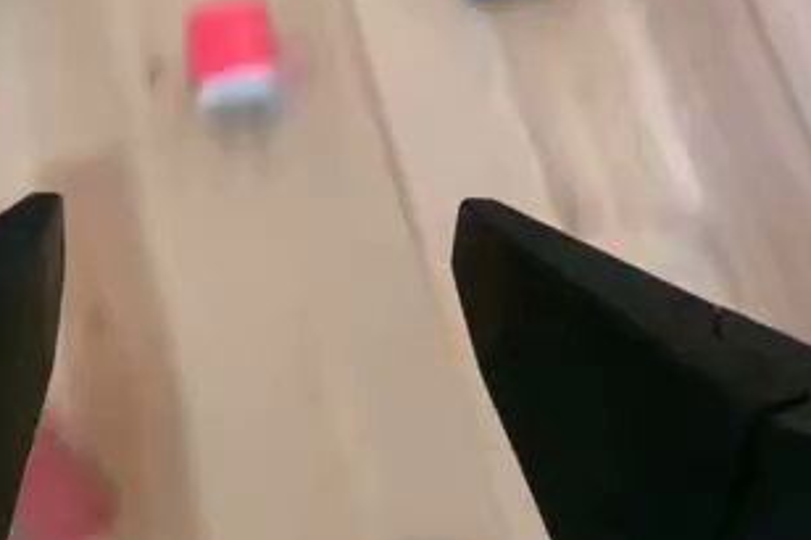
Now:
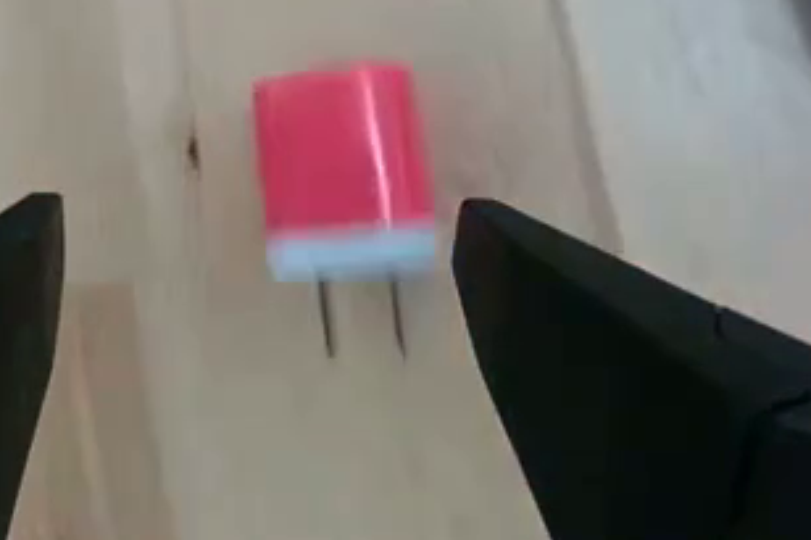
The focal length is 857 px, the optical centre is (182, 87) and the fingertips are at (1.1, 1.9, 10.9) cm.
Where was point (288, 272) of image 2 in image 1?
[205, 105]
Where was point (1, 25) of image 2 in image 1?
[42, 17]
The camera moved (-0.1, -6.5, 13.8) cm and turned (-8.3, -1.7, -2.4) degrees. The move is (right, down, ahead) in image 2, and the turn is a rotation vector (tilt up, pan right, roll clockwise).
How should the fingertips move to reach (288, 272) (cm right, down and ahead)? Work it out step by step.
Match in image 1: (205, 105)
Lens distortion: small
Corrected for the turn = (205, 105) rotated by (8.3, 1.7, 2.4) degrees = (233, -18)
Shift in y = -18 − 272 = -290 px
Pixels from centre = -18 − 87 = -105 px
Depth = (focal length × move down − pixels from centre × move ahead) / shift = (857 × (-6.5) − (-105) × 13.8) / (-290) = (-5570.5 − (-1449)) / (-290) = -4121.5 / (-290) = 14.2 cm
Right of the camera = (x − centre x) × depth / focal length = (288 − 182) × 14.2 / 857 = 1.8 cm
Down from the camera = (y − centre y) × depth / focal length = (272 − 87) × 14.2 / 857 = 3.1 cm
Offset = (right, down, depth) − fingertips = (1.8, 3.1, 14.2) − (1.1, 1.9, 10.9) = (0.7, 1.2, 3.3) cm
Would closing now pinch that exact spot? no
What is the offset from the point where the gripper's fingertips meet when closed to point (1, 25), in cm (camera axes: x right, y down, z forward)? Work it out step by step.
Match in image 1: (42, 17)
Lens distortion: small
Corrected for the turn = (42, 17) rotated by (8.3, 1.7, 2.4) degrees = (71, -115)
Shift in y = -115 − 25 = -140 px
Pixels from centre = -115 − 87 = -202 px
Depth = (focal length × move down − pixels from centre × move ahead) / shift = (857 × (-6.5) − (-202) × 13.8) / (-140) = (-5570.5 − (-2787.6)) / (-140) = -2782.9 / (-140) = 19.9 cm
Right of the camera = (x − centre x) × depth / focal length = (1 − 182) × 19.9 / 857 = -4.2 cm
Down from the camera = (y − centre y) × depth / focal length = (25 − 87) × 19.9 / 857 = -1.4 cm
Offset = (right, down, depth) − fingertips = (-4.2, -1.4, 19.9) − (1.1, 1.9, 10.9) = (-5.3, -3.3, 9.0) cm
Would closing now pinch that exact spot? no
